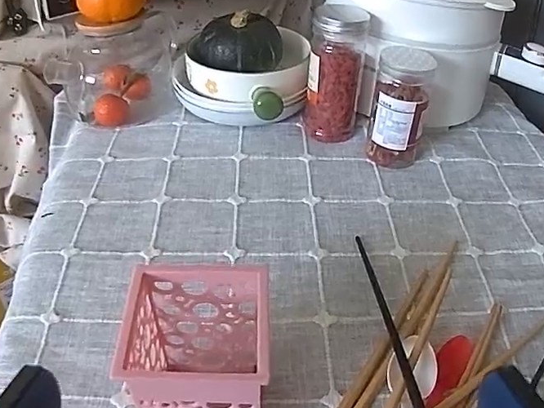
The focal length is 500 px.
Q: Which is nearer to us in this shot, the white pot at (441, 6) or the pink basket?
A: the pink basket
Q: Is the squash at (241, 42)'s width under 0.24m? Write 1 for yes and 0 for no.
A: 1
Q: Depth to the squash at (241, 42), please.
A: about 0.528m
